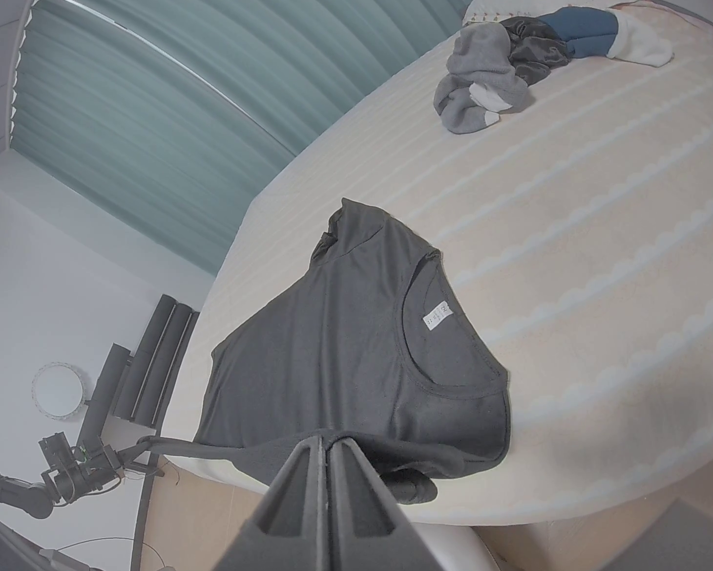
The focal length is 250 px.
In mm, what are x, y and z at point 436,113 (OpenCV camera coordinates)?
(198, -403, 533)

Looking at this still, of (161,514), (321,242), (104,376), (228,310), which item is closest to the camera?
(321,242)

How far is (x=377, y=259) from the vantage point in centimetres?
38.2

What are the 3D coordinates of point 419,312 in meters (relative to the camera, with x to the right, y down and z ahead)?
(0.074, 0.031, 0.293)

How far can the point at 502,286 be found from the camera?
24.7 centimetres

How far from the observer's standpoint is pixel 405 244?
1.159ft

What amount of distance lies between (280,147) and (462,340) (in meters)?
1.780

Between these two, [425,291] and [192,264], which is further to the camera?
[192,264]

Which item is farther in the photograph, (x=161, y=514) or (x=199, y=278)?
(x=199, y=278)

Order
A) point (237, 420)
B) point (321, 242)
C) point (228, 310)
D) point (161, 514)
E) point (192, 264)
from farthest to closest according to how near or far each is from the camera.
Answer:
1. point (192, 264)
2. point (161, 514)
3. point (228, 310)
4. point (321, 242)
5. point (237, 420)

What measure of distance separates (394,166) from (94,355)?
8.509 feet

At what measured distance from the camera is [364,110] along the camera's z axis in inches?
38.80

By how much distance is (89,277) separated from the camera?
1.532 meters

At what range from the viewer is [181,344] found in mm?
1999

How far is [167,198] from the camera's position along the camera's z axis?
180.0cm

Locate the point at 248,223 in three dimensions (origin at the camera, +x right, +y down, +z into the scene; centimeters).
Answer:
(-56.2, -33.9, 125.5)

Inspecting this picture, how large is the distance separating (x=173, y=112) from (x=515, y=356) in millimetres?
2149

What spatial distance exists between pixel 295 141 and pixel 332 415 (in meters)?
1.731

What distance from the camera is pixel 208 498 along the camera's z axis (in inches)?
37.07

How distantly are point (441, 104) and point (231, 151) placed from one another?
1638 millimetres

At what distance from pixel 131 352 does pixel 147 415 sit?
23.40 inches

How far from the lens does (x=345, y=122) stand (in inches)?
42.28
